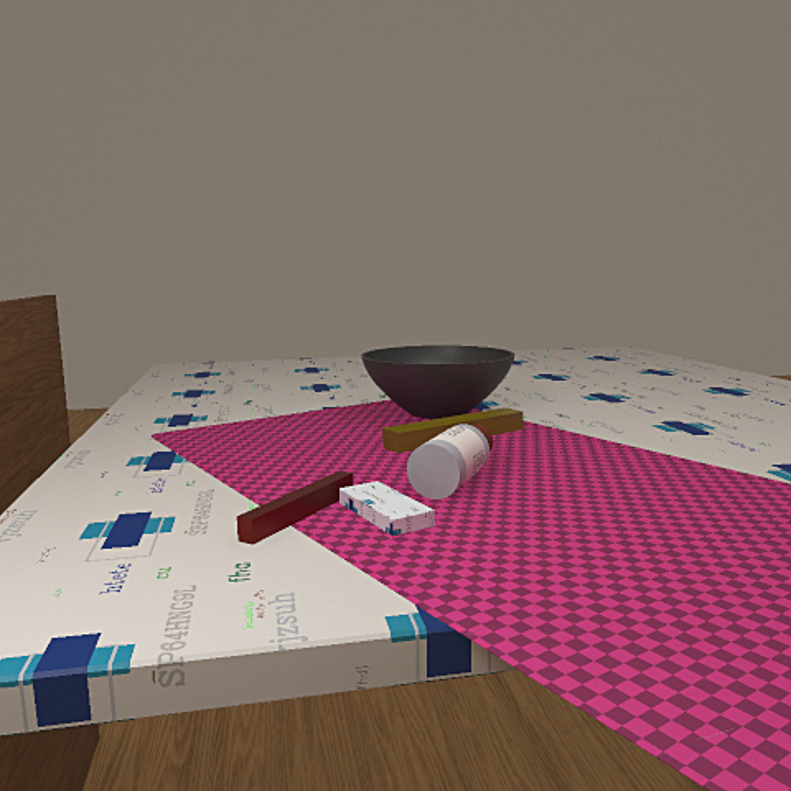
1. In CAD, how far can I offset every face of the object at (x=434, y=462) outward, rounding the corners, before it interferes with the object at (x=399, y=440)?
~61 millimeters
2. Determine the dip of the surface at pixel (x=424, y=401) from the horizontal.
~45°
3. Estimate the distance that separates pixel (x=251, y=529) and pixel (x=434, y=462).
~150 millimeters
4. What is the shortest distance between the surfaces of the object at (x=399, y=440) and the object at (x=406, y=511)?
~128 millimeters
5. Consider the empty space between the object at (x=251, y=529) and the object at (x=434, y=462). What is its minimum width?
~43 millimeters
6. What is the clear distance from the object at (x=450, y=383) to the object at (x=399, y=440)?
~29 millimeters
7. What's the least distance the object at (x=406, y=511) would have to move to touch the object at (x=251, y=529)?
~4 millimeters
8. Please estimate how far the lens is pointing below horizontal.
~10°
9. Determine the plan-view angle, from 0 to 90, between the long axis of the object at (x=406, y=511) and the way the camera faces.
~30°
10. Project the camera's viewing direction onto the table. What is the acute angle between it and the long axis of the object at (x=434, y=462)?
~25°
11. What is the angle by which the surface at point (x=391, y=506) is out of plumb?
~89°
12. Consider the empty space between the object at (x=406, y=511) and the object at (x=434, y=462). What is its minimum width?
~20 millimeters
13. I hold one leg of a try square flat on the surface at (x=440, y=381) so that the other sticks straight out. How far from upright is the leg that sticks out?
~61°
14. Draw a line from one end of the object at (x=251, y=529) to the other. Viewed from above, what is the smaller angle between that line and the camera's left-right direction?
~60°
